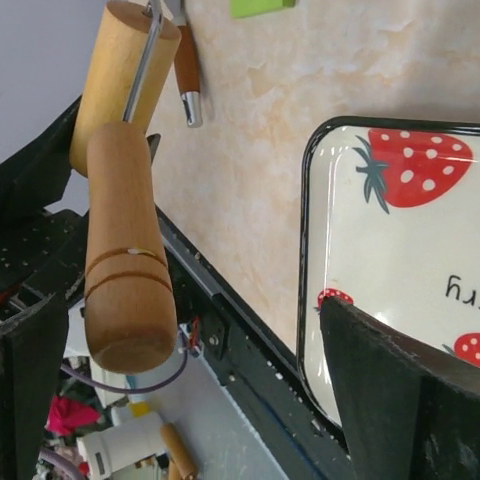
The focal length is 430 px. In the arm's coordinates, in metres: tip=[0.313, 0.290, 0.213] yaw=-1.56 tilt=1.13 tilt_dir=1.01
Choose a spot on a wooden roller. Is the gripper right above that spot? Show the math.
Wooden roller: pixel (130, 312)
Where the gripper would land: (194, 302)
Offset right in the picture ≈ 0.009 m, ignoring height (the point only appears left of the landing spot because of the viewpoint)
Offset up in the picture ≈ 0.008 m, ignoring height (the point only appears below the landing spot because of the viewpoint)
Picture right, in the arm's axes = (cos(yaw), sin(yaw)) = (cos(-1.56), sin(-1.56)) = (0.011, -1.000)
Picture up, in the arm's axes = (-sin(yaw), cos(yaw)) = (1.000, 0.011)
Move = offset right * picture right + offset up * picture up = 0.009 * (0.011, -1.000) + 0.008 * (1.000, 0.011) = (0.008, -0.009) m
Goal = tip + move = (0.313, 0.290) + (0.008, -0.009) = (0.321, 0.281) m
Distance to move = sqrt(0.008^2 + (-0.009)^2) = 0.012 m
Lined up (within 0.02 m)? 0.012 < 0.02, so yes
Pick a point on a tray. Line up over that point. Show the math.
Tray: pixel (466, 220)
Where the gripper would land: (194, 302)
Offset right in the picture ≈ -0.018 m, ignoring height (the point only appears right of the landing spot because of the viewpoint)
Offset up in the picture ≈ -0.004 m
Picture right, in the arm's axes = (cos(yaw), sin(yaw)) = (cos(-1.56), sin(-1.56)) = (0.011, -1.000)
Picture up, in the arm's axes = (-sin(yaw), cos(yaw)) = (1.000, 0.011)
Move = offset right * picture right + offset up * picture up = -0.018 * (0.011, -1.000) + (-0.004) * (1.000, 0.011) = (-0.004, 0.018) m
Goal = tip + move = (0.313, 0.290) + (-0.004, 0.018) = (0.309, 0.308) m
Distance to move = sqrt((-0.004)^2 + 0.018^2) = 0.018 m
Already lined up (within 0.02 m)? 0.018 < 0.02, so yes
